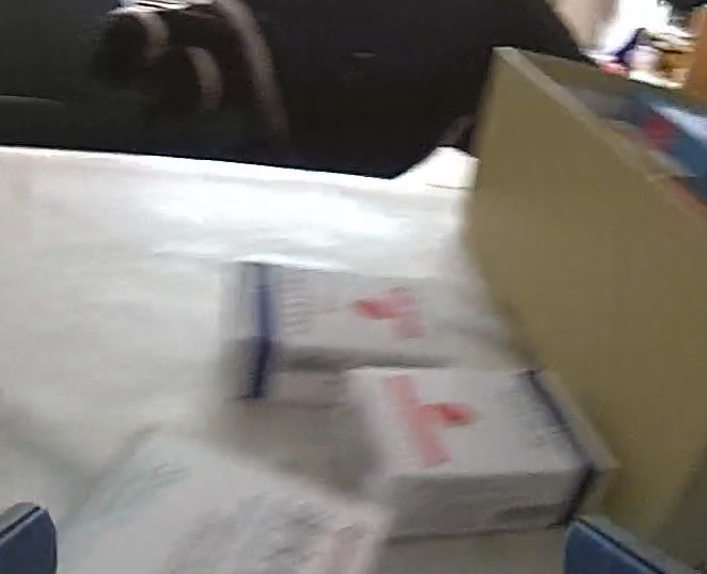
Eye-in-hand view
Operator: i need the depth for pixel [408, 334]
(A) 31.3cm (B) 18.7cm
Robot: (A)
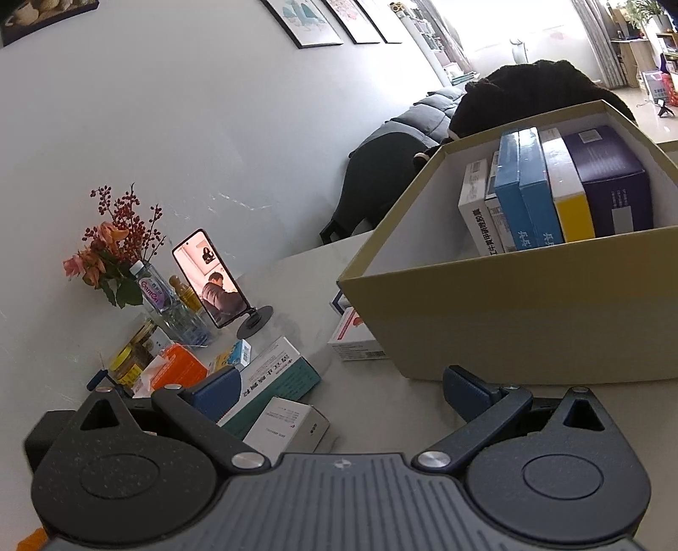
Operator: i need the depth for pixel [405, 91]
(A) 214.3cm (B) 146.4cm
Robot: (A)
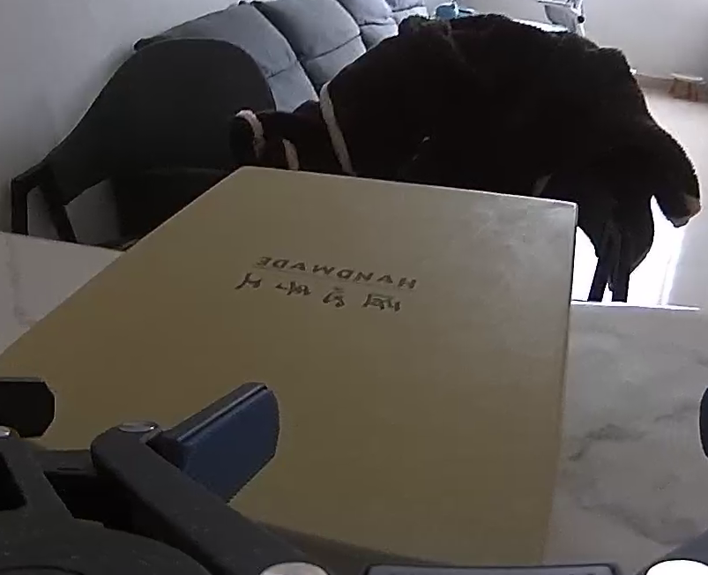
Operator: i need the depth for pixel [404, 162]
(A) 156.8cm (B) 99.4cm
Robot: (B)
